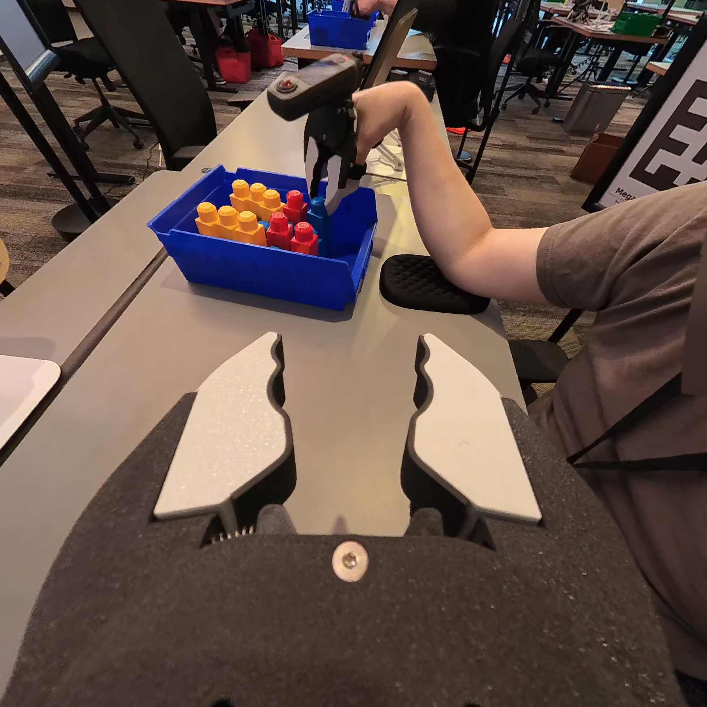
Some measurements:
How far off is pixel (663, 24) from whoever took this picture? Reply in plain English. Depth: 124.2 inches.
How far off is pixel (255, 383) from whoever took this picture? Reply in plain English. Depth: 3.7 inches.
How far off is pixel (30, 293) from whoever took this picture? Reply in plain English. Depth: 17.6 inches.
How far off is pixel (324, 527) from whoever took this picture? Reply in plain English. Depth: 11.4 inches.
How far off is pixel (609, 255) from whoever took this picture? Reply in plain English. Depth: 12.7 inches.
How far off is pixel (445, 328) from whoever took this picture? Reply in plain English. Depth: 18.1 inches.
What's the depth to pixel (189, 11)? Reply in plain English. I'd say 116.4 inches.
